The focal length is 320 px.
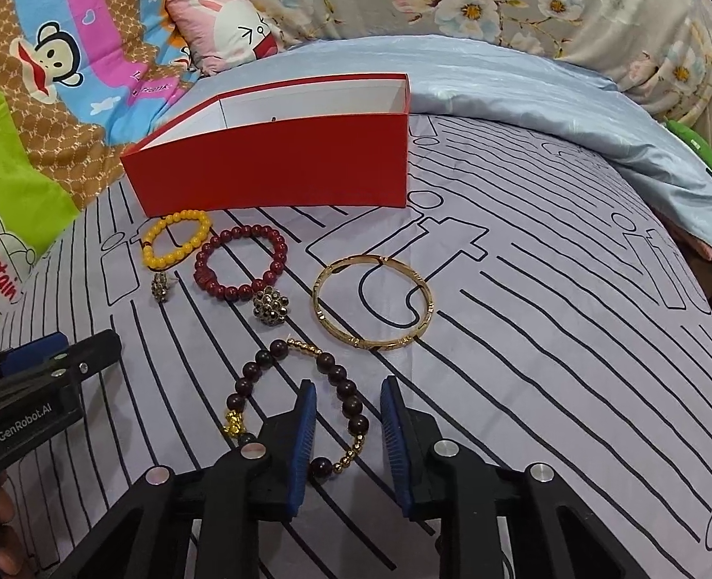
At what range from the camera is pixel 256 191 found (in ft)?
0.697

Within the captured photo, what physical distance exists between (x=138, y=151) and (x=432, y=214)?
0.224 m

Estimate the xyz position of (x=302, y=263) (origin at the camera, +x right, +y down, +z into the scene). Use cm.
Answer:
(-3.0, -1.5, 17.9)

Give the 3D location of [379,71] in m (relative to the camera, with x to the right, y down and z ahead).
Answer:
(0.041, -0.359, 0.438)

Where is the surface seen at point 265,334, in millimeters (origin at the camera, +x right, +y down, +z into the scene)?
(-44, 21, 150)

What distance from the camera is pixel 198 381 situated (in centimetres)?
13.3

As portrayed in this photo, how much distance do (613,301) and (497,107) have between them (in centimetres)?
29.4

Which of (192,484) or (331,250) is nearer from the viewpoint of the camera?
(192,484)

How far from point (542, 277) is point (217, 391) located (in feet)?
0.584

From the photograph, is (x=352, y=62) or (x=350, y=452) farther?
(x=352, y=62)

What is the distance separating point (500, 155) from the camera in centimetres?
26.6

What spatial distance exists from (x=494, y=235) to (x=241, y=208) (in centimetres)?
17.9

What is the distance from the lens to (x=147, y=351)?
146mm

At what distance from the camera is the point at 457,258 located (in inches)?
6.85

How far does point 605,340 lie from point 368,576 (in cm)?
15.3

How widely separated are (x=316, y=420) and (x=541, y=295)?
0.424ft

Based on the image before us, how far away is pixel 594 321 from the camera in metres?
0.136

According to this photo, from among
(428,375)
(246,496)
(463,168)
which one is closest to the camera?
(246,496)

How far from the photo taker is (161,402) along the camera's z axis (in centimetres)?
12.5

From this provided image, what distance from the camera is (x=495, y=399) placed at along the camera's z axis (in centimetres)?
11.7

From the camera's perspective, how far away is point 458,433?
11.0cm

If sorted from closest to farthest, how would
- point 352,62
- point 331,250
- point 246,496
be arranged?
point 246,496 < point 331,250 < point 352,62

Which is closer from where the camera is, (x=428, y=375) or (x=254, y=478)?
(x=254, y=478)
